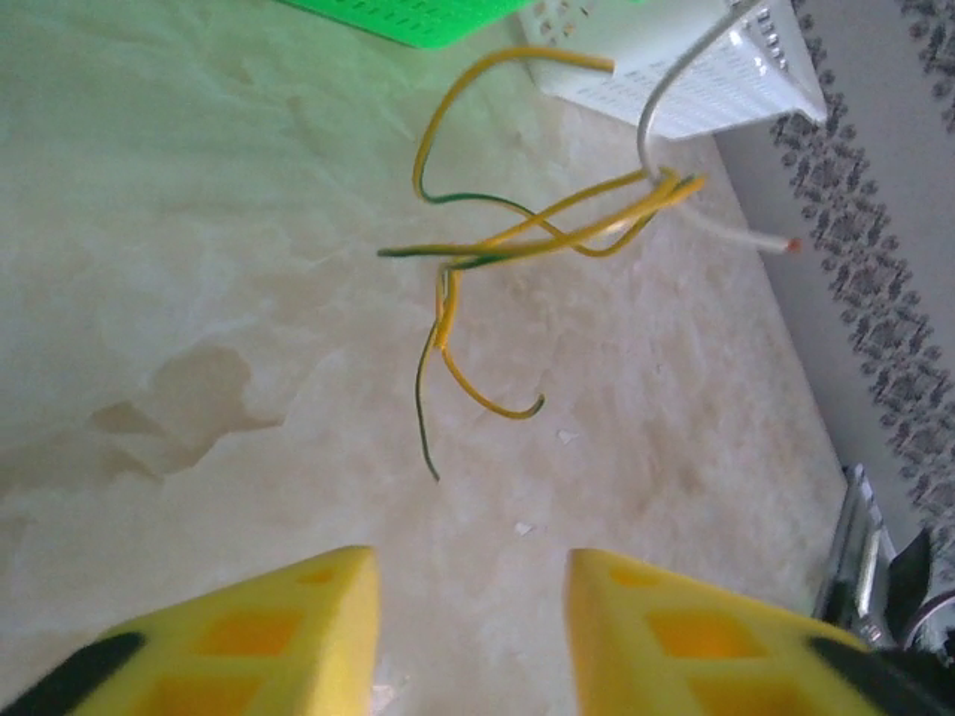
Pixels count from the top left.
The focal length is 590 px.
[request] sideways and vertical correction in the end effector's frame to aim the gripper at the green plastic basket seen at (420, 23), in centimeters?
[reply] left 2.1 cm and up 9.1 cm
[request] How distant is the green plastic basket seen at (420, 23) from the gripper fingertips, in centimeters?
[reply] about 21.5 cm
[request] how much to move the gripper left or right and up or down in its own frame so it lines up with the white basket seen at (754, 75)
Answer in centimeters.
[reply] right 14.2 cm and up 7.4 cm
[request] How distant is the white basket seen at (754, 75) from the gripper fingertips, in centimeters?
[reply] about 30.5 cm
